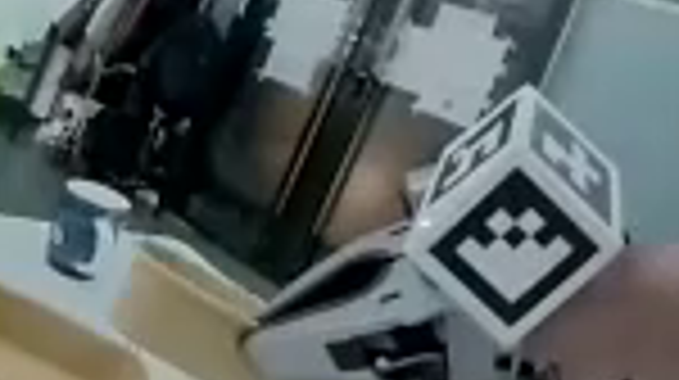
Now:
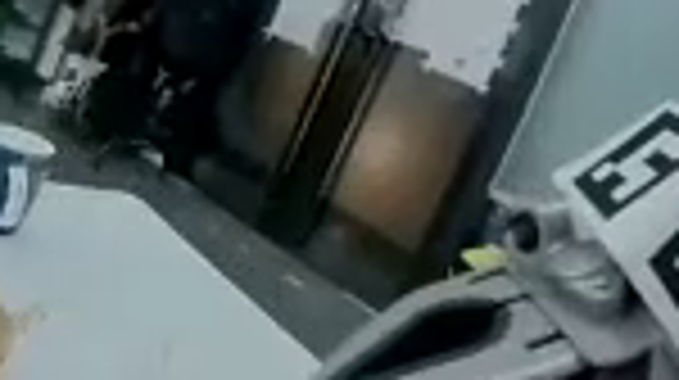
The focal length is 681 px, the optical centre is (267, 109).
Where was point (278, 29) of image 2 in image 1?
[271, 70]
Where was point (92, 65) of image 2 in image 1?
[88, 105]
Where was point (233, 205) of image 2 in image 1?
[226, 242]
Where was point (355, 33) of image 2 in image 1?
[347, 76]
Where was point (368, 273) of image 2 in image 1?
hidden
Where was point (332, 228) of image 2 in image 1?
hidden
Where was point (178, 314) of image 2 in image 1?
hidden
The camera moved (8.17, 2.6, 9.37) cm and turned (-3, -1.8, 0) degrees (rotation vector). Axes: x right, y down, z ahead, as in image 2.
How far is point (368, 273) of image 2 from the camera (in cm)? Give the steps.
Match in image 1: hidden, so can't triangulate
Estimated depth ≈ 317.3 cm
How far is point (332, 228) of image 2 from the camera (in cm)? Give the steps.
Match in image 1: hidden, so can't triangulate
Estimated depth ≈ 333.9 cm
